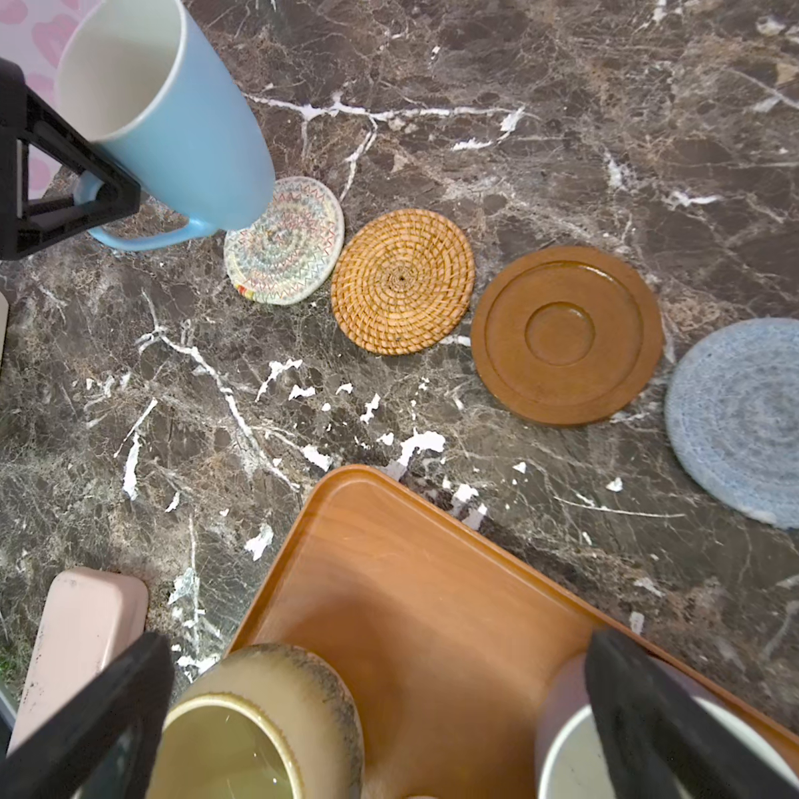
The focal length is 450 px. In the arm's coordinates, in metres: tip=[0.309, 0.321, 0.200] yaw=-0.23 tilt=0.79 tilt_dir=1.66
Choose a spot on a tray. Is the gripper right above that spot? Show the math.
Tray: pixel (397, 553)
Where the gripper would land: (466, 577)
Error right in the picture: about -0.042 m
Error up in the picture: about 0.013 m
Picture right, in the arm's axes = (cos(yaw), sin(yaw)) = (cos(-0.23), sin(-0.23)) = (0.974, -0.228)
Picture up, in the arm's axes = (-sin(yaw), cos(yaw)) = (0.228, 0.974)
Move = error right * picture right + error up * picture up = -0.042 * (0.974, -0.228) + 0.013 * (0.228, 0.974) = (-0.038, 0.022) m
Target = tip + move = (0.309, 0.321) + (-0.038, 0.022) = (0.271, 0.343) m
Length of the move = sqrt((-0.038)^2 + 0.022^2) = 0.044 m
Lined up (within 0.02 m)? 0.044 >= 0.02, so no
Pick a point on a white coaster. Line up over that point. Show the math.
White coaster: pixel (294, 250)
Where the gripper would land: (466, 577)
Error right in the picture: about -0.118 m
Error up in the picture: about 0.227 m
Picture right, in the arm's axes = (cos(yaw), sin(yaw)) = (cos(-0.23), sin(-0.23)) = (0.974, -0.228)
Picture up, in the arm's axes = (-sin(yaw), cos(yaw)) = (0.228, 0.974)
Move = error right * picture right + error up * picture up = -0.118 * (0.974, -0.228) + 0.227 * (0.228, 0.974) = (-0.063, 0.248) m
Target = tip + move = (0.309, 0.321) + (-0.063, 0.248) = (0.246, 0.569) m
Length of the move = sqrt((-0.063)^2 + 0.248^2) = 0.256 m
Lined up already (within 0.02 m)? 0.256 >= 0.02, so no
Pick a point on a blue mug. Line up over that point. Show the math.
Blue mug: pixel (168, 116)
Where the gripper would land: (466, 577)
Error right in the picture: about -0.110 m
Error up in the picture: about 0.203 m
Picture right, in the arm's axes = (cos(yaw), sin(yaw)) = (cos(-0.23), sin(-0.23)) = (0.974, -0.228)
Picture up, in the arm's axes = (-sin(yaw), cos(yaw)) = (0.228, 0.974)
Move = error right * picture right + error up * picture up = -0.110 * (0.974, -0.228) + 0.203 * (0.228, 0.974) = (-0.061, 0.223) m
Target = tip + move = (0.309, 0.321) + (-0.061, 0.223) = (0.248, 0.544) m
Length of the move = sqrt((-0.061)^2 + 0.223^2) = 0.231 m
Lined up already (within 0.02 m)? 0.231 >= 0.02, so no
